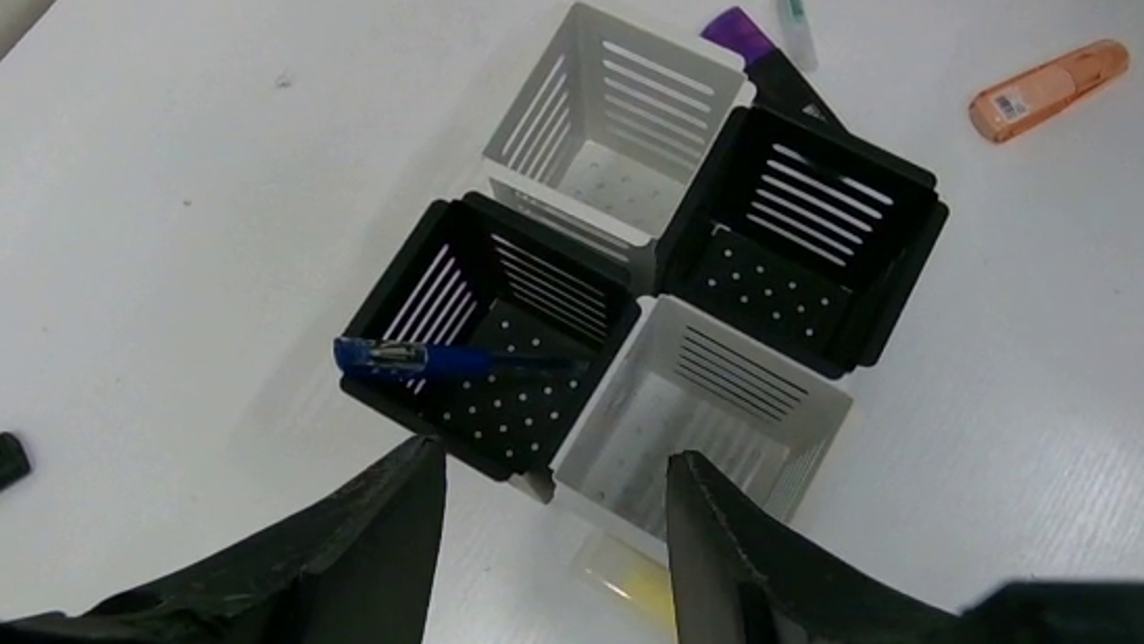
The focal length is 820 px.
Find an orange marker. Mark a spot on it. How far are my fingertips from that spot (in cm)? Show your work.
Where the fingertips would meet: at (550, 463), depth ≈ 14.9 cm
Orange marker: at (1015, 105), depth ≈ 39.9 cm
Forward = object depth - fingertip depth = 39.9 - 14.9 = 25.0 cm
Right of the fingertips ≈ 21.9 cm
Down from the fingertips ≈ -14.8 cm
Straight-line distance = sqrt(forward^2 + right^2 + down^2) = sqrt(25.0^2 + 21.9^2 + (-14.8)^2) = 36.4 cm
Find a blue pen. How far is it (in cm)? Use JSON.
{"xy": [363, 359], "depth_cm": 27.8}
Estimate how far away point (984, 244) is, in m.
0.396
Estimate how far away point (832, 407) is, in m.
0.289
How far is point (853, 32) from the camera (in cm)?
42.8
